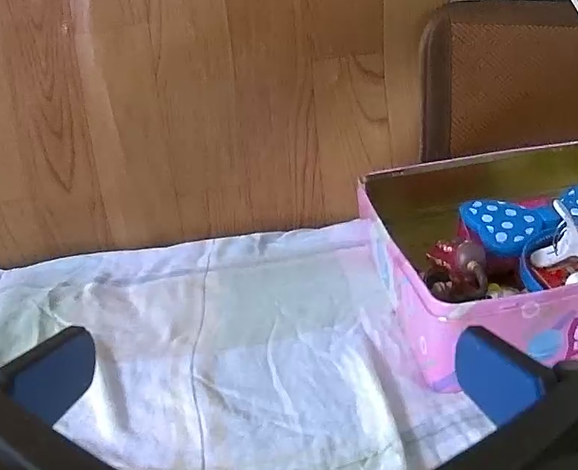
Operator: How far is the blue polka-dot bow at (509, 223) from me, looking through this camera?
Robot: 45.9 centimetres
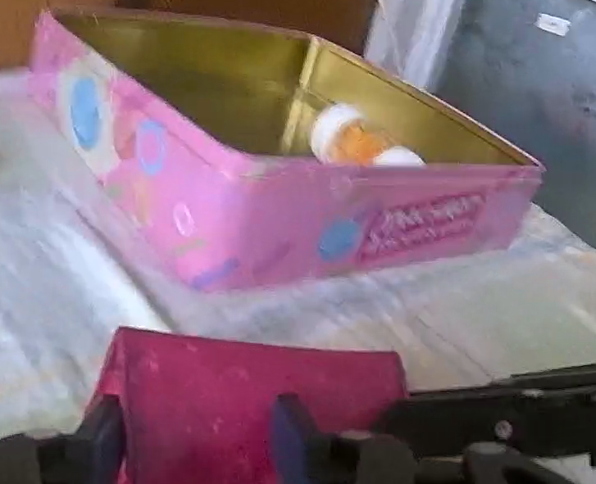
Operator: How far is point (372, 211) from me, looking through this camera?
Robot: 32.2 centimetres
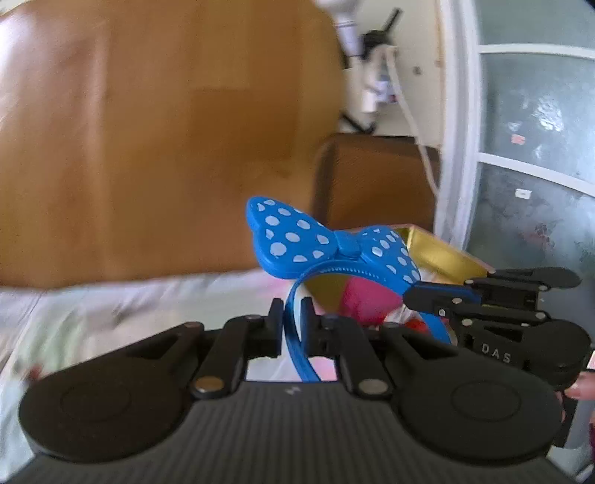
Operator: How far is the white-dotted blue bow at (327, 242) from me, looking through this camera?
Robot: 19.1 centimetres
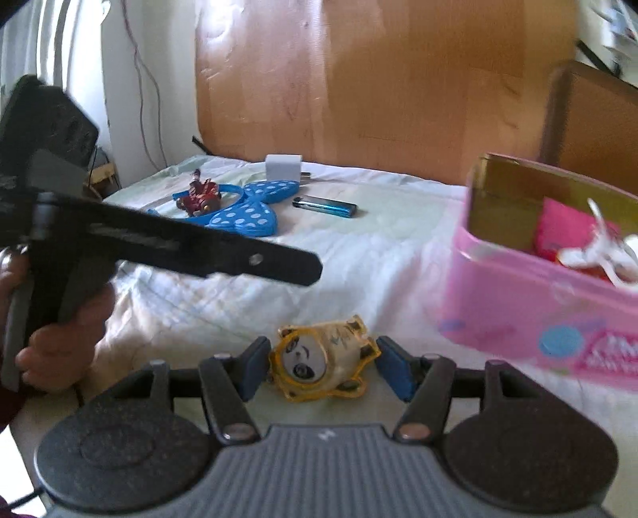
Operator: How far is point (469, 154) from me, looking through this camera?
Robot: 40.9 centimetres
